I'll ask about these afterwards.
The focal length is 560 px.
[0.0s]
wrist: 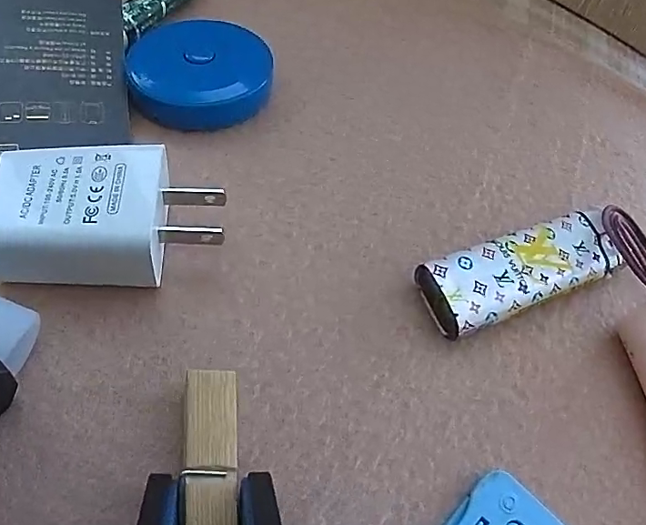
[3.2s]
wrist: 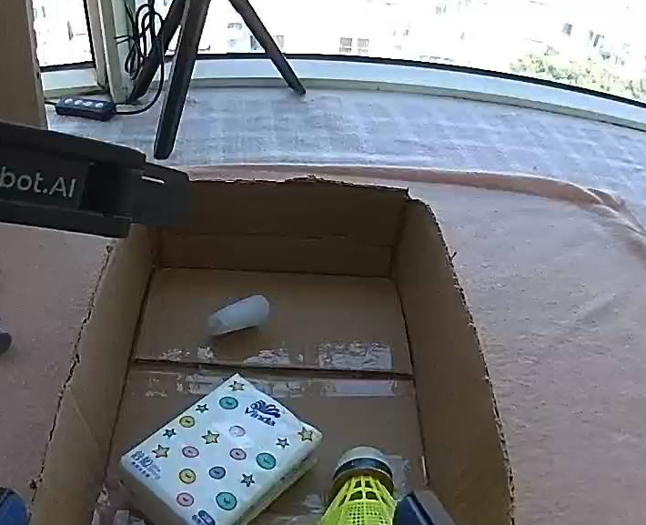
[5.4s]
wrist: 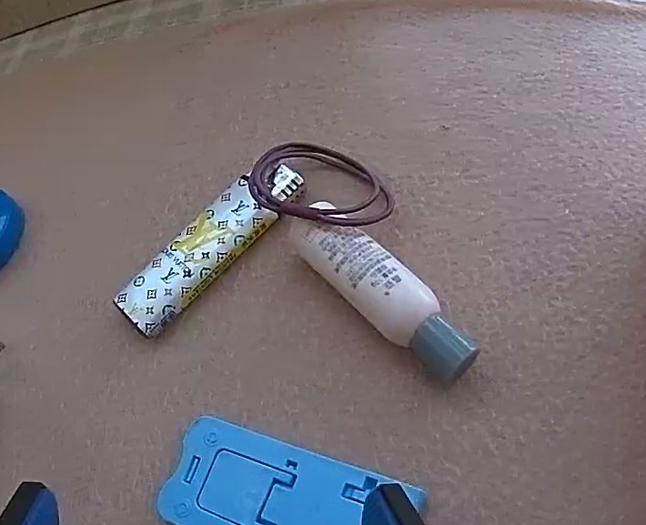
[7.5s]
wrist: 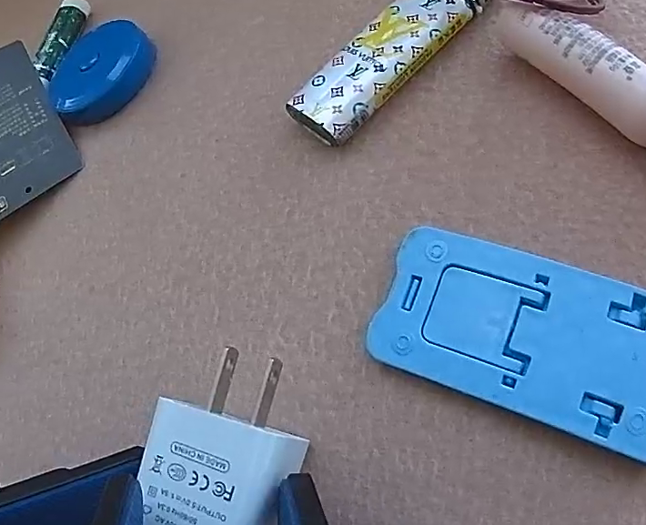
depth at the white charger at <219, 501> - 4.5 inches.
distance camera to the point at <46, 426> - 6.5 inches.
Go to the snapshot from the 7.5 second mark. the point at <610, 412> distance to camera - 4.3 inches.
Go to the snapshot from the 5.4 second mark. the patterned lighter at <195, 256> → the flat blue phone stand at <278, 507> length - 3.6 inches.
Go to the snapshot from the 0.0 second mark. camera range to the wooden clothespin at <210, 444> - 4.6 inches.
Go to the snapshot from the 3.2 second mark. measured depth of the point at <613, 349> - 13.6 inches.
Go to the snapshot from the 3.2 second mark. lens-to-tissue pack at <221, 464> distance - 8.4 inches.
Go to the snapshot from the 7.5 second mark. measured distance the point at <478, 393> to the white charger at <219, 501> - 2.5 inches.
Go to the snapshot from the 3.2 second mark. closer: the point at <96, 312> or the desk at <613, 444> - The point at <96, 312>.
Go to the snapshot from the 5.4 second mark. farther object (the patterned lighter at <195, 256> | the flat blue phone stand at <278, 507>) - The patterned lighter.
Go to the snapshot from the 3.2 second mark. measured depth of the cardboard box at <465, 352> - 9.8 inches.
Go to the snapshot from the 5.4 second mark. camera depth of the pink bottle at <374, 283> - 6.6 inches.
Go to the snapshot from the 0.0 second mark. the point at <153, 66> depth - 6.9 inches.
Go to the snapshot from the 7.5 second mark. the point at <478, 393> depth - 4.8 inches.
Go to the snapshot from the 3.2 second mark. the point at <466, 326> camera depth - 10.0 inches.
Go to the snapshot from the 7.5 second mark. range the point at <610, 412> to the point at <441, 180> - 2.9 inches.
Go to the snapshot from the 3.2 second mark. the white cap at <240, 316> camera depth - 11.9 inches.
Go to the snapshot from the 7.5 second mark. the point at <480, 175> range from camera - 5.8 inches.
